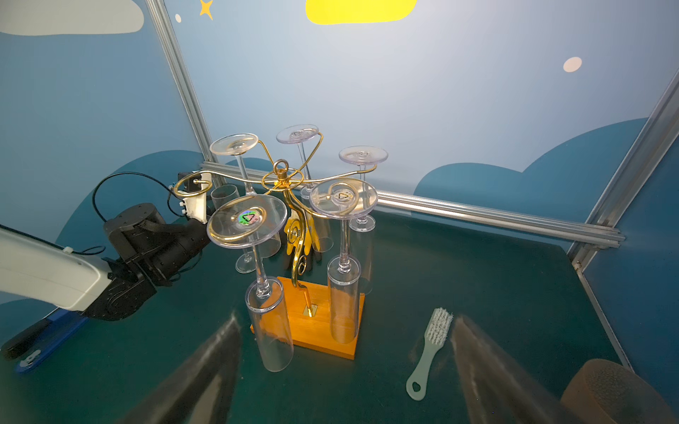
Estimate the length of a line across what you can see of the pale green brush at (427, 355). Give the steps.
Actual size ≈ 16.3 cm
Edge pixels: (412, 398), (445, 309)
Apparent size = √((445 − 412)² + (398 − 309)²) = 95 px
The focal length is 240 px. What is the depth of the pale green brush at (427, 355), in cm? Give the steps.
Depth = focal length × actual size / apparent size = 240 × 16.3 / 95 = 41.2 cm
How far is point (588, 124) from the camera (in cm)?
49.1
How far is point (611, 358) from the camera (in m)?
0.414
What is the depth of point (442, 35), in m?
0.502
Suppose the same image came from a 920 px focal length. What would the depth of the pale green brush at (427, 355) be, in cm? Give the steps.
Depth = focal length × actual size / apparent size = 920 × 16.3 / 95 = 157.9 cm
